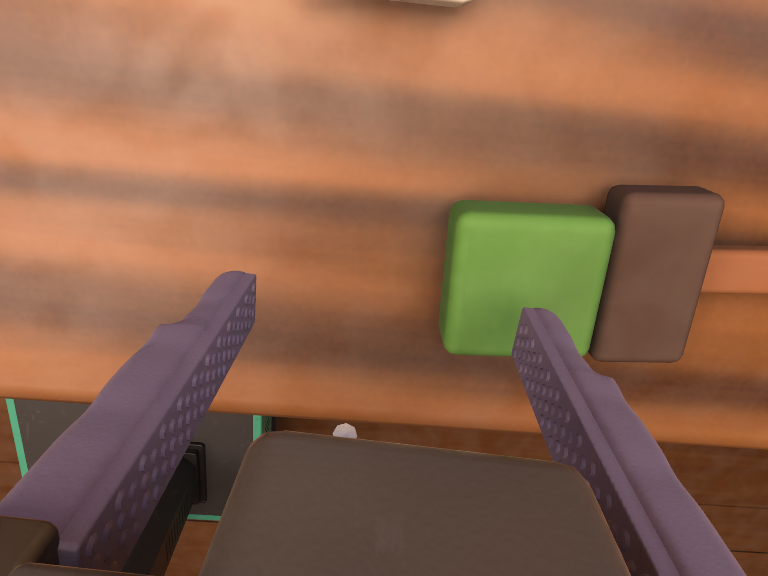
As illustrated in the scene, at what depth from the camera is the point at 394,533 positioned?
0.131ft

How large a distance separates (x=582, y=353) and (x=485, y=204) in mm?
66

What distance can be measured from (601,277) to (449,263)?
5.3cm

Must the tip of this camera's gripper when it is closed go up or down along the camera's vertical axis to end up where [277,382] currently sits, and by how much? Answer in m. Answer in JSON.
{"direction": "down", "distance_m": 0.032}

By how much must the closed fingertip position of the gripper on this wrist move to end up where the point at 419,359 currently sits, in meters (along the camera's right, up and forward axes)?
(0.014, -0.022, 0.059)

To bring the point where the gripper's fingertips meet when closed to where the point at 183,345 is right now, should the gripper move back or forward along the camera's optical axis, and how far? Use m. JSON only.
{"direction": "back", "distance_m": 0.049}

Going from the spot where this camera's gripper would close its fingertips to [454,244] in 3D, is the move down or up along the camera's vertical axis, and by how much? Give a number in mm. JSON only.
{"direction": "up", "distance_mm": 23}

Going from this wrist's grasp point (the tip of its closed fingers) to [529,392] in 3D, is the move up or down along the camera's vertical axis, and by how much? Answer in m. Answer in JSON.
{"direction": "down", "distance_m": 0.020}

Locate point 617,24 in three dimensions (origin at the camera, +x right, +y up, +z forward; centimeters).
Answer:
(7.6, 8.6, 17.8)

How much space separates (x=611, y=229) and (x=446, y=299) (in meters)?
0.060

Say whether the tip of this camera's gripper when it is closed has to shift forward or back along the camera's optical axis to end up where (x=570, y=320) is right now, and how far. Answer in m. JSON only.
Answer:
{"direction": "forward", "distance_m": 0.026}

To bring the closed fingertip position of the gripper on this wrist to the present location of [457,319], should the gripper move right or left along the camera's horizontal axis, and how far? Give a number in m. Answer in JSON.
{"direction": "right", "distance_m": 0.025}

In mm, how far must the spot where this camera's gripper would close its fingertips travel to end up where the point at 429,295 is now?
50

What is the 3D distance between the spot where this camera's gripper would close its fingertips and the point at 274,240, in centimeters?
6.2

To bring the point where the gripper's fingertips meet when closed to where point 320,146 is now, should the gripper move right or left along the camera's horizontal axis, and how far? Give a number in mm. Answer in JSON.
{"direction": "left", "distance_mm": 23}

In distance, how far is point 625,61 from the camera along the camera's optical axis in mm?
183

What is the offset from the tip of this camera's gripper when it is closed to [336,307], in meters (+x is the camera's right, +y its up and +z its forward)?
(-0.020, 0.000, 0.049)

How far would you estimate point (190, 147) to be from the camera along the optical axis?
191 millimetres

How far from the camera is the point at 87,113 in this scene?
0.186m

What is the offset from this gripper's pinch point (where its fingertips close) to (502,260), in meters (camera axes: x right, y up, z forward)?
(0.039, 0.018, 0.016)
